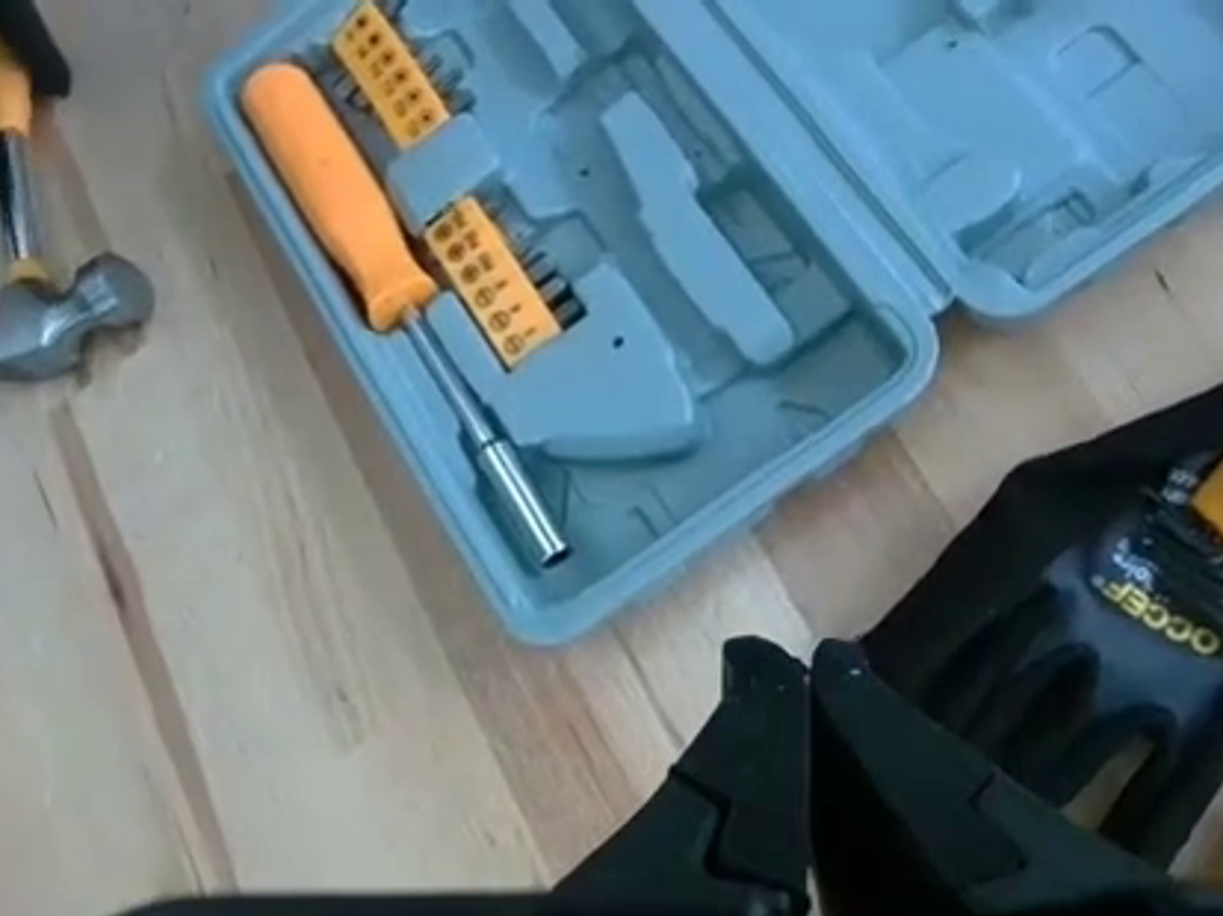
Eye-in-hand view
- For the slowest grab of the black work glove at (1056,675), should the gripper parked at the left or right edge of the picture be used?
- Left
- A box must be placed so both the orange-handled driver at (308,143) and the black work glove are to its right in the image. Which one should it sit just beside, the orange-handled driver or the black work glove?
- The orange-handled driver
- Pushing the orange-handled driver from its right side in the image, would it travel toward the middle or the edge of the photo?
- The edge
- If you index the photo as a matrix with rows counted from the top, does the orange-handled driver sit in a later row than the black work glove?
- No
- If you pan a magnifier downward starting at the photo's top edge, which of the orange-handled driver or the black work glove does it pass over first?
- The orange-handled driver
